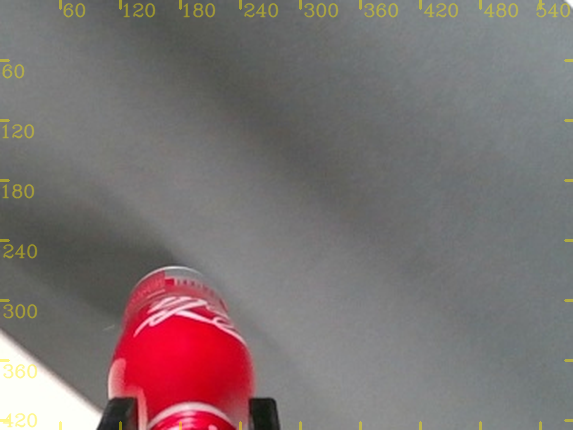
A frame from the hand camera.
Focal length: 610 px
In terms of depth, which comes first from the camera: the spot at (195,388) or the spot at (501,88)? the spot at (195,388)
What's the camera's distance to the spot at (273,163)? around 14.6in
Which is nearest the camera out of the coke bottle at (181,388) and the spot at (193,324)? the coke bottle at (181,388)
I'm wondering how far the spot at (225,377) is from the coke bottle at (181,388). around 0.7in
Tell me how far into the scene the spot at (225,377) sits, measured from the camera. around 7.1in
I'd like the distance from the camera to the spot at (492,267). around 15.7in
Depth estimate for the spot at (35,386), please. around 14.1in
